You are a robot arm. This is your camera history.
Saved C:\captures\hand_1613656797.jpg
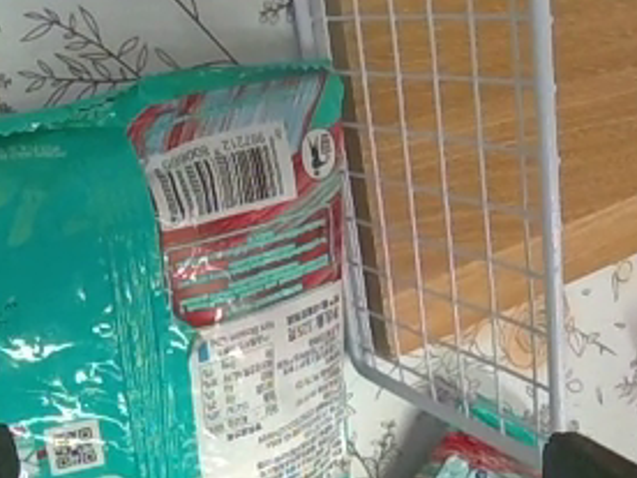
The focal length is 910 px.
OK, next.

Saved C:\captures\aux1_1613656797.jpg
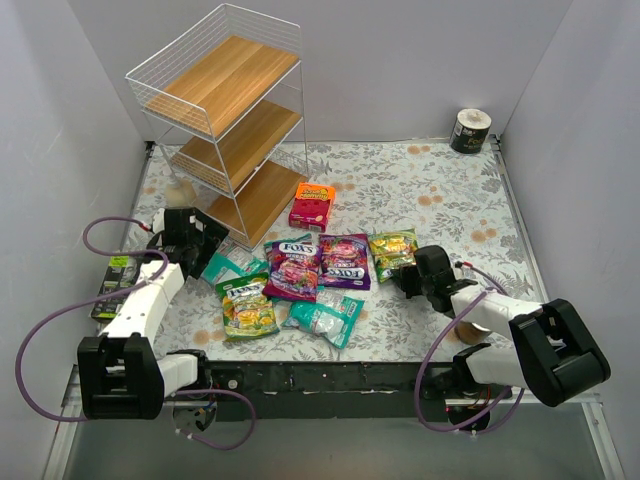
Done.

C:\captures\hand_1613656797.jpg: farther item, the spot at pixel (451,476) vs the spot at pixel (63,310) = the spot at pixel (451,476)
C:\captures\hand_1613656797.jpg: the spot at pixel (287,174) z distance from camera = 0.214 m
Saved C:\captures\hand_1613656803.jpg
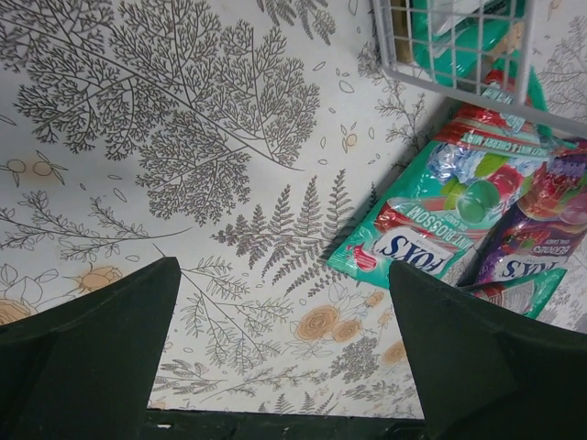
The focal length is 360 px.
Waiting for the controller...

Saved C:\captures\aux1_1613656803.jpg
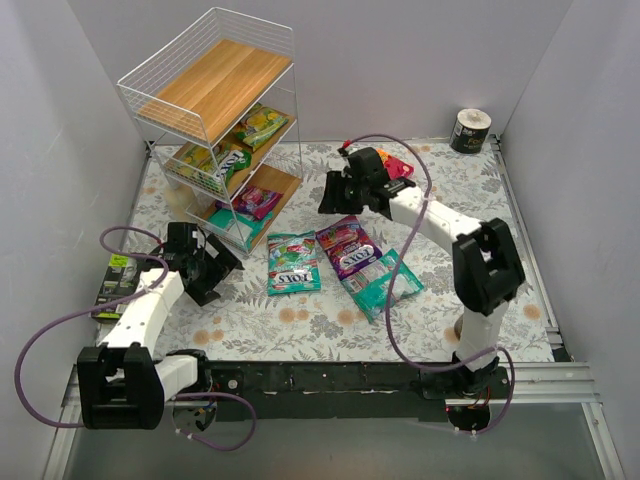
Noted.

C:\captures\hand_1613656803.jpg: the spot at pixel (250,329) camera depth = 0.268 m
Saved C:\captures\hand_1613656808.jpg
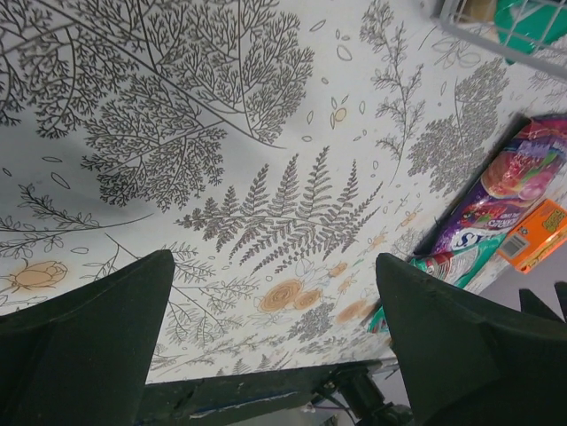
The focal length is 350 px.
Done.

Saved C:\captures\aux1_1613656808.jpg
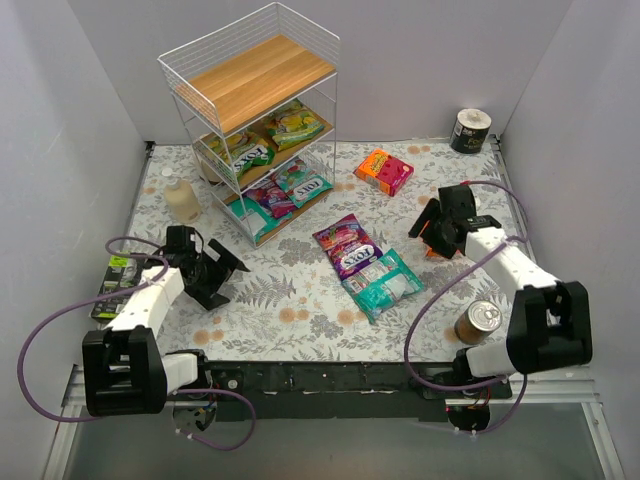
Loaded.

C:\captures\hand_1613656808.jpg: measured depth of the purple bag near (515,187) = 0.309 m
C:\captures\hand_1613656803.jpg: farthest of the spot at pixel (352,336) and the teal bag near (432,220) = the spot at pixel (352,336)
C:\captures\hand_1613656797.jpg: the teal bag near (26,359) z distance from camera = 0.187 m
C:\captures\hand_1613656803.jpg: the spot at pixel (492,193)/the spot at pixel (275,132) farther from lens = the spot at pixel (492,193)
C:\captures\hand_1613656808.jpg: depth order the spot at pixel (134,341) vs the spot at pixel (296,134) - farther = the spot at pixel (296,134)
